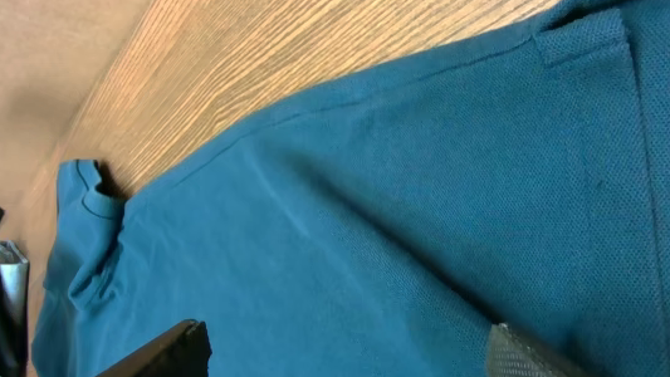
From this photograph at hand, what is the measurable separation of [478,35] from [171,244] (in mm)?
274

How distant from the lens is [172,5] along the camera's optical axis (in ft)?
1.189

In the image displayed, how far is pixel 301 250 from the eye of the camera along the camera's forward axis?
228mm

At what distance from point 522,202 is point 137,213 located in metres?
0.330

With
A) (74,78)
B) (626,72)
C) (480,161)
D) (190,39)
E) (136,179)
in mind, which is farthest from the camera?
(74,78)

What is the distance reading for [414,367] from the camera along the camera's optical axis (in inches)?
6.75

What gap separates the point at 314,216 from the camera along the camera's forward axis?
0.678 ft

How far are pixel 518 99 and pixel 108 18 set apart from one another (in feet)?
1.360

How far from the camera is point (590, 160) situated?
0.434 feet

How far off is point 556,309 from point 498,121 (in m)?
0.071

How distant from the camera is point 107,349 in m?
0.408

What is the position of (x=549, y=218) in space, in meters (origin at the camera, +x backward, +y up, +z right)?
(-0.140, -0.010, 0.076)

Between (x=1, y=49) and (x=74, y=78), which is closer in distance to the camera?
(x=1, y=49)

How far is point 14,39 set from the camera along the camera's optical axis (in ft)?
1.352

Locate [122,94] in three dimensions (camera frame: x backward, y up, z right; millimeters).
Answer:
(-432, 98, -222)

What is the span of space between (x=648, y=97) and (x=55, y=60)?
52.9 centimetres

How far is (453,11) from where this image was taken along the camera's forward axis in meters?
0.175

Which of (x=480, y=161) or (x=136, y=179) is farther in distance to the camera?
(x=136, y=179)

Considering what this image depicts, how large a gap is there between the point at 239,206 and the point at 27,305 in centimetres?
61.2

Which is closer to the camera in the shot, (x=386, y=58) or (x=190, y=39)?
(x=386, y=58)

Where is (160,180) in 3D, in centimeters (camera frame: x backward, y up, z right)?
(-34.2, 0.7, -14.5)

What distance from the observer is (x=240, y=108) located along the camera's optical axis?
281 millimetres

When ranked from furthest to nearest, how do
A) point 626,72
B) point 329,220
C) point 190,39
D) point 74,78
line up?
point 74,78
point 190,39
point 329,220
point 626,72
